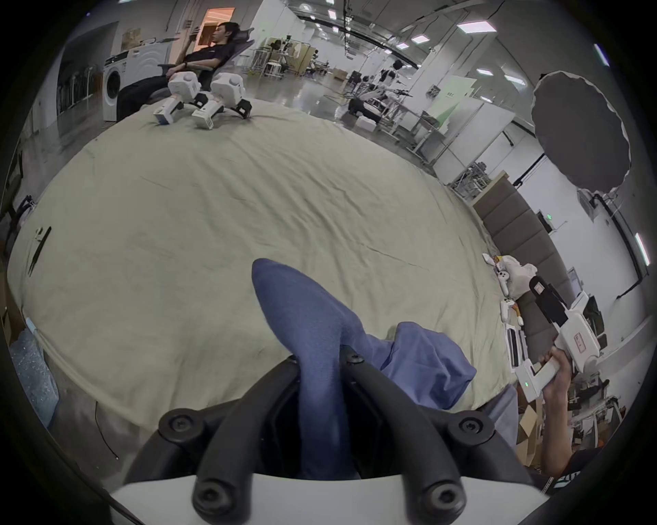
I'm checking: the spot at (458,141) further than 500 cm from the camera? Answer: Nope.
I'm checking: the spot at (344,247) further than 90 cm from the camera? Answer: Nope.
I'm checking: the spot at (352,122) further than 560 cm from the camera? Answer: Nope.
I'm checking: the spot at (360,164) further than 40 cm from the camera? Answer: Yep.
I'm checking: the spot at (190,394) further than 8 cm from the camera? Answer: Yep.
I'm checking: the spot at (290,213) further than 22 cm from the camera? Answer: Yep.
